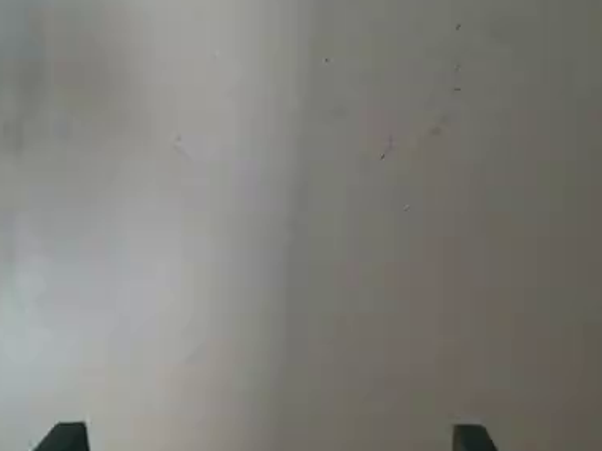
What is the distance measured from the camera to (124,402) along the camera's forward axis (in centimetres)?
61.4

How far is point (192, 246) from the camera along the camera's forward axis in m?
0.59

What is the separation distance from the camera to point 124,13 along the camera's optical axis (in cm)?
56.5

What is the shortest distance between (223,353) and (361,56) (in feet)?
1.02

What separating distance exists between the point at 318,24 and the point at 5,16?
29.3cm

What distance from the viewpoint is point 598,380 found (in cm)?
58.0

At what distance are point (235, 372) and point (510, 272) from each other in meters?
0.28

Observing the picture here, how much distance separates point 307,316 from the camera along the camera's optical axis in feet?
1.94

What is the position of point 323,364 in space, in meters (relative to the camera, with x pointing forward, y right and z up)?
(0.596, 0.022, -0.134)

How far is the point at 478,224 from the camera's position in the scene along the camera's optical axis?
1.865ft

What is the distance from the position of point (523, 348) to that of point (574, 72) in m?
0.26

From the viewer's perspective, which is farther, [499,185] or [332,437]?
[332,437]

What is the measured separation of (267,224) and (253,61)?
0.15m

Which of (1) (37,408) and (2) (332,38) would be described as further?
(1) (37,408)

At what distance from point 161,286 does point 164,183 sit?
0.10 m

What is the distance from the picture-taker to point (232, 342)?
1.964 ft

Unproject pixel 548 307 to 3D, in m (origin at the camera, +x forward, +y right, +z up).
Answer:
(0.574, 0.233, -0.077)

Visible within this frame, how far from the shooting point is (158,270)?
1.949ft

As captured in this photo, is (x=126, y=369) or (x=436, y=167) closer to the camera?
(x=436, y=167)

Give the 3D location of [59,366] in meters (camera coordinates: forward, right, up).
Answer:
(0.614, -0.239, -0.139)

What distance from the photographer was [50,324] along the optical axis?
0.61 meters
